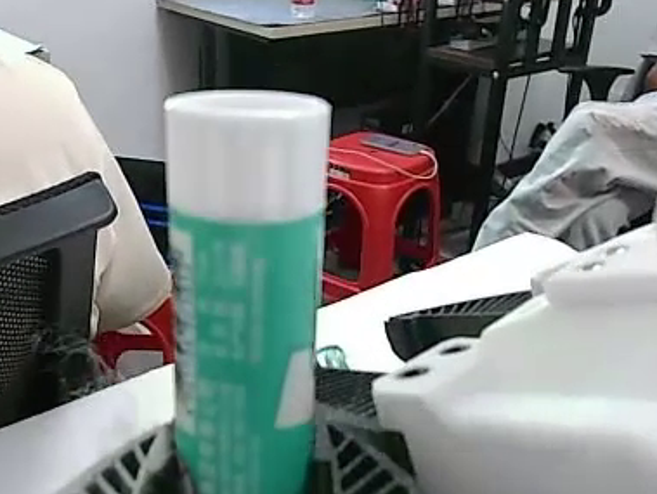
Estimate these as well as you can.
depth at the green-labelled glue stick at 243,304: 0.098 m
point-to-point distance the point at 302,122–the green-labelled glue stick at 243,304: 0.024 m
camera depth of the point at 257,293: 0.098 m
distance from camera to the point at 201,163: 0.095 m
